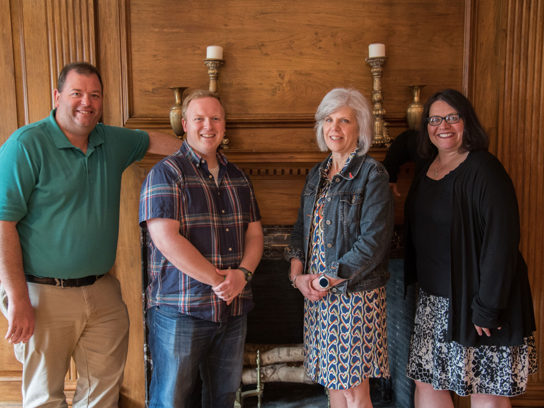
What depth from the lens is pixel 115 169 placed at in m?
1.77

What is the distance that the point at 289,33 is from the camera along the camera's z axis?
87.6 inches

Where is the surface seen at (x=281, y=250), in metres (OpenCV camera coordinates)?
(0.05, 0.26, 2.30)

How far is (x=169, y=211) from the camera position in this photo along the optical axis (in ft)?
4.90

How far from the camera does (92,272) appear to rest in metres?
1.68

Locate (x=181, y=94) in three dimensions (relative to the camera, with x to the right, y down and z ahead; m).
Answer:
(-0.47, -0.56, 2.14)

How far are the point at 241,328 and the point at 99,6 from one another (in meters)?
1.77

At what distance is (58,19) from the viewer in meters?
2.11

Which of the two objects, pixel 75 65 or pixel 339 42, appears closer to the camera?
pixel 75 65

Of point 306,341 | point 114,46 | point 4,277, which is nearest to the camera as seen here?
point 4,277

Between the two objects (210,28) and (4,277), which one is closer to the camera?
(4,277)

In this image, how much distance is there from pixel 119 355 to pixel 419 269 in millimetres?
1377

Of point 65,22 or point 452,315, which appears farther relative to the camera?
point 65,22

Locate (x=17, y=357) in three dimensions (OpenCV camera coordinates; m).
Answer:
(-1.02, 0.61, 1.65)

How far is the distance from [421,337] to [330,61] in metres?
1.44

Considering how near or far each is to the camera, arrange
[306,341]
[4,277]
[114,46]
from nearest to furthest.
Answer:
[4,277] < [306,341] < [114,46]

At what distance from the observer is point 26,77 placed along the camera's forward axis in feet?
6.99

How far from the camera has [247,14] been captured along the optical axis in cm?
221

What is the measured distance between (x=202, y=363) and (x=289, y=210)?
3.06ft

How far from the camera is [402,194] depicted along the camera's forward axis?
7.58 ft

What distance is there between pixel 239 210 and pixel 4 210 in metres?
0.86

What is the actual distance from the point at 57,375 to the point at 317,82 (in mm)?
1836

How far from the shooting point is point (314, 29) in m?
2.23
